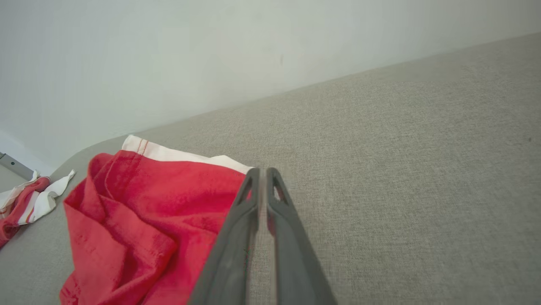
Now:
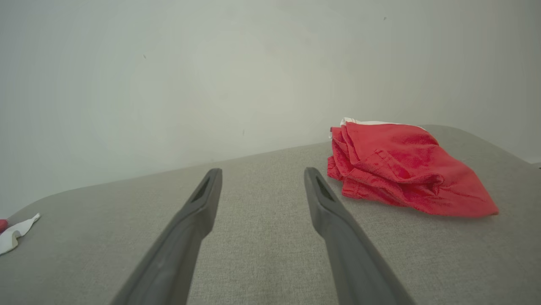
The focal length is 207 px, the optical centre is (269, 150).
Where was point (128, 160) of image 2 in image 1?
[155, 104]
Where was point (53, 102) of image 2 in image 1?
[60, 45]
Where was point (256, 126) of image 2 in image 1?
[297, 48]
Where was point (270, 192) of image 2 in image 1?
[336, 141]
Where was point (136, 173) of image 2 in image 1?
[166, 118]
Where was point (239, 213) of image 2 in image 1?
[294, 173]
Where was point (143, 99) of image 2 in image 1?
[153, 26]
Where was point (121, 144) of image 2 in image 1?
[143, 86]
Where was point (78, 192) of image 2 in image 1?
[108, 144]
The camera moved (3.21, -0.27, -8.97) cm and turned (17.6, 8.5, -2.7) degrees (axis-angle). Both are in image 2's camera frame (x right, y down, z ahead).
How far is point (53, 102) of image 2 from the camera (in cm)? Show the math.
In image 1: (60, 45)
Lens distortion: too large to triangulate
Estimated depth ~ 53.2 cm
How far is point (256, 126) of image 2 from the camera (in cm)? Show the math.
In image 1: (297, 48)
Lens distortion: small
With the camera's turn undone = (297, 48) rotated by (-17.6, -8.5, 2.7) degrees = (268, 120)
Parallax in x = 268 - 256 = 12 px
Pixels from centre = 268 - 269 = -1 px
Depth = (focal length * move right - pixels from centre * move ahead) / parallax = (207 * 3.21 - (-1) * (-8.97)) / 12 = (664.47 - 8.97) / 12 = 655.5 / 12 = 54.6 cm
